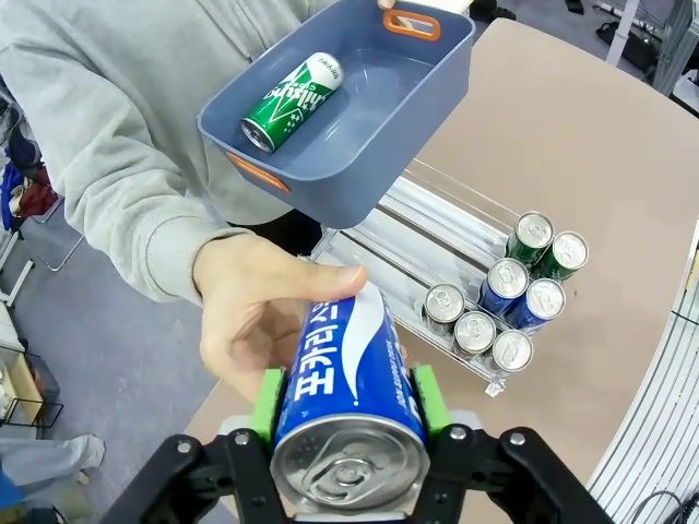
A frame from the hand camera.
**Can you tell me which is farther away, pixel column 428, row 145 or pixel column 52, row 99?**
Pixel column 428, row 145.

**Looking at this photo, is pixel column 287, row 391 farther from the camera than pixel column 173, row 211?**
No.

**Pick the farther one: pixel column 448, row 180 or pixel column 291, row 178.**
Pixel column 448, row 180.

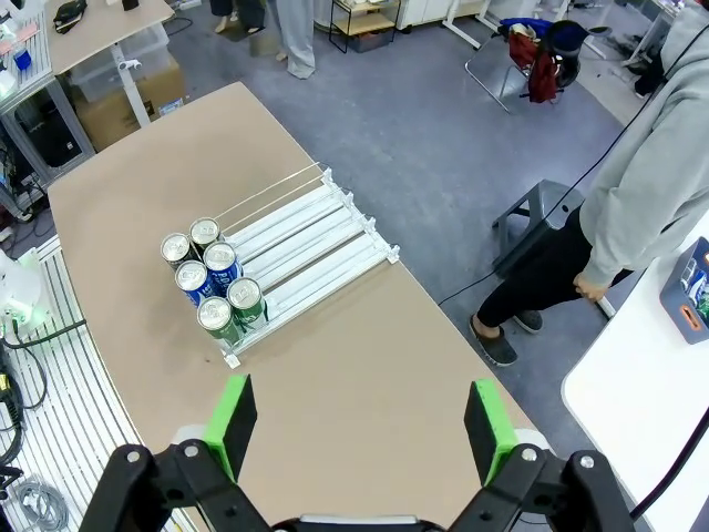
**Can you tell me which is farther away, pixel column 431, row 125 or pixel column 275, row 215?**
Pixel column 431, row 125.

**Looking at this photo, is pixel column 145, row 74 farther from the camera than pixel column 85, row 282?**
Yes.

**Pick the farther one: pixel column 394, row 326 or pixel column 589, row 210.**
Pixel column 589, row 210.

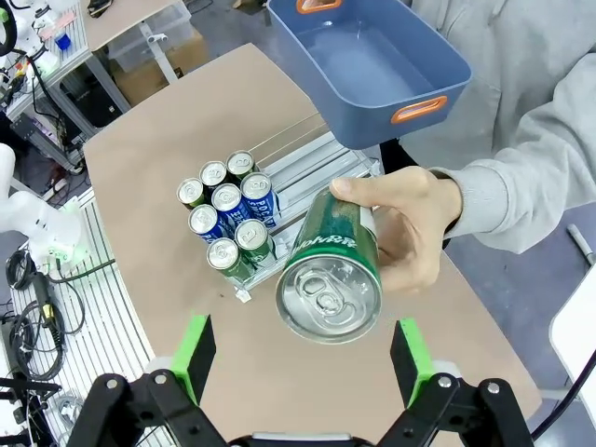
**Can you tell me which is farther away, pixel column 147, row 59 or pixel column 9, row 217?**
Pixel column 147, row 59.

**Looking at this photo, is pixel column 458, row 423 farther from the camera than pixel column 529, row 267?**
No.

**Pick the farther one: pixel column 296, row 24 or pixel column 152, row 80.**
Pixel column 152, row 80.

